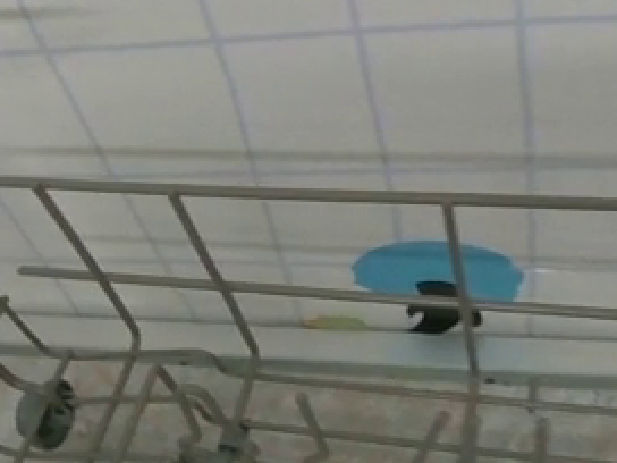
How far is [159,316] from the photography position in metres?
0.548

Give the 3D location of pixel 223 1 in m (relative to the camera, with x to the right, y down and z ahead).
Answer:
(-0.034, -0.092, 0.354)

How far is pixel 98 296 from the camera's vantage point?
0.547 m

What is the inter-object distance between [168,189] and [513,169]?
0.498 feet

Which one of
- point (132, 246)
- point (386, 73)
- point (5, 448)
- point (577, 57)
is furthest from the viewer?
point (132, 246)

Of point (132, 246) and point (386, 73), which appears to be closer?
point (386, 73)

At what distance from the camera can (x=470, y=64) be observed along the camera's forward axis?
0.351m

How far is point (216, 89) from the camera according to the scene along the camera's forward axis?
1.294 feet

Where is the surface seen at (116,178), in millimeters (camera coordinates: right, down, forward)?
(-97, -28, 459)

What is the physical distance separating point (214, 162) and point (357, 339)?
13.9 cm

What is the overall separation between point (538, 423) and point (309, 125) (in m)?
0.181

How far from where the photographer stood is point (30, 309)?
1.897 ft

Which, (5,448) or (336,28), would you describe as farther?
(5,448)

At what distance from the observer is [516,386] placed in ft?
1.474

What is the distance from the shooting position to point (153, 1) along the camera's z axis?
362mm

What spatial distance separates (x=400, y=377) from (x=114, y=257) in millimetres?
176

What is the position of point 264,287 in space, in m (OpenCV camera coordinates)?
(-0.021, 0.027, 0.450)

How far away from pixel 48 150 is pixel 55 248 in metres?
0.085

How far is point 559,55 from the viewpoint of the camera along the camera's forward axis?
33.9 cm

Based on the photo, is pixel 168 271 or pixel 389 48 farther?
pixel 168 271

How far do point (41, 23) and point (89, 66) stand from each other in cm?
2.7

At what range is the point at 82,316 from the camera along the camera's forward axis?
0.569 metres

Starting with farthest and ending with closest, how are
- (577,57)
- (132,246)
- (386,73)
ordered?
(132,246) → (386,73) → (577,57)
